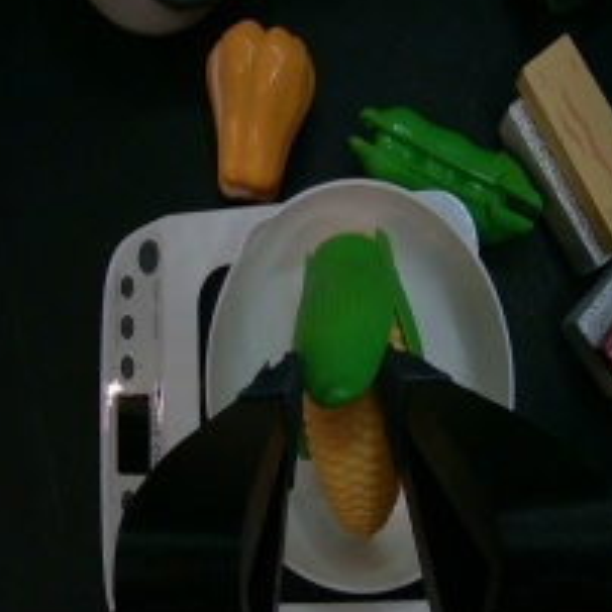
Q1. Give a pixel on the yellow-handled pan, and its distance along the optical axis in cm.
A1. This photo doesn't show any yellow-handled pan.

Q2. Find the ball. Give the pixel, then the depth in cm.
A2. The camera can't see the ball from here.

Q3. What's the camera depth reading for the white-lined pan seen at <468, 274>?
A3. 19.3 centimeters

